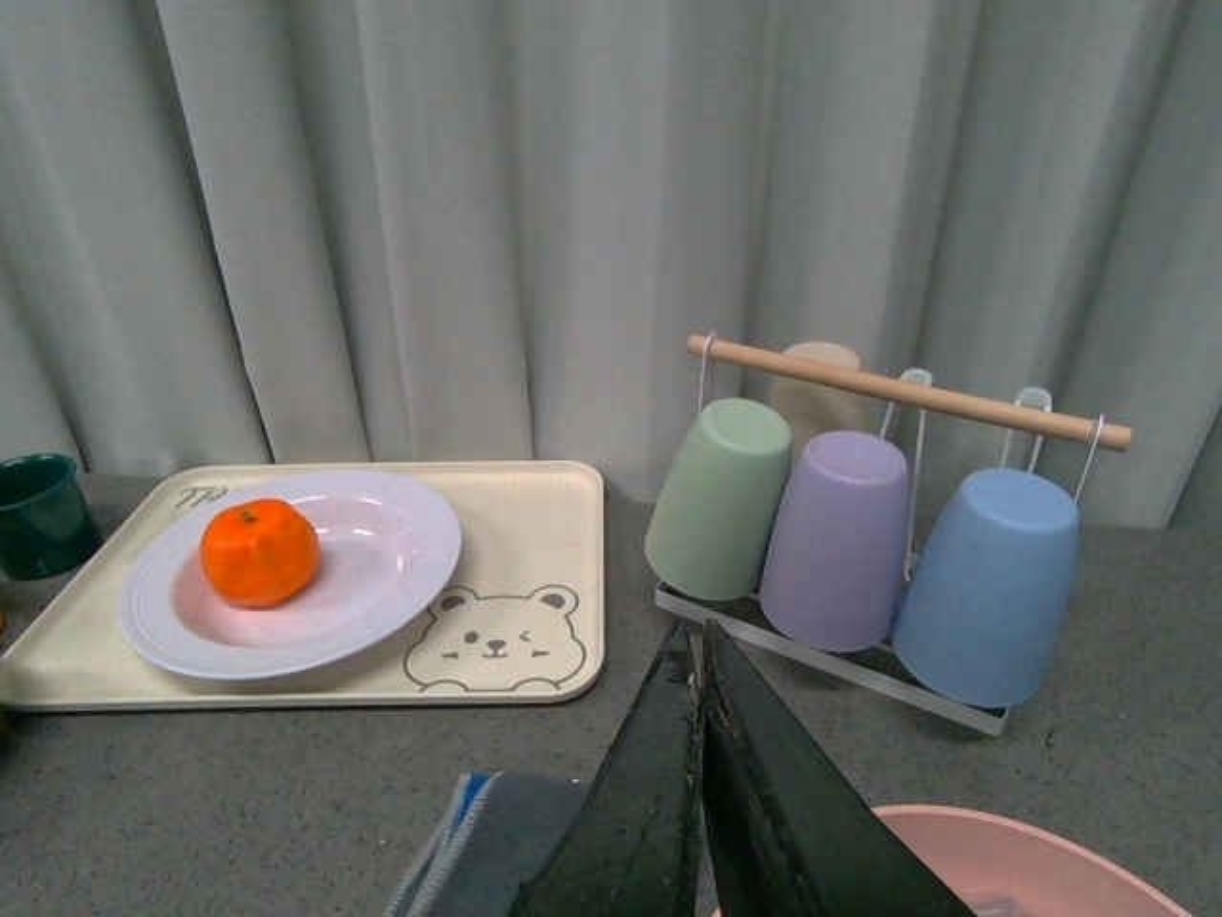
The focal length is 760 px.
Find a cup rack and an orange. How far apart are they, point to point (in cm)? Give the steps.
Cup rack: at (875, 669), depth ≈ 46.6 cm
Orange: at (260, 553), depth ≈ 49.9 cm
Difference across the image ≈ 39.9 cm
Depth difference = 49.9 − 46.6 = 3.3 cm
Total distance = √(difference across the image² + depth difference²) = √(39.9² + 3.3²) = 40.0 cm
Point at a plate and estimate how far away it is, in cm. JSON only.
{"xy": [388, 530], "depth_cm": 59.5}
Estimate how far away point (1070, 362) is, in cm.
60.7
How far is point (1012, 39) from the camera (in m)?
0.495
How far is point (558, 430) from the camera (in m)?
0.653
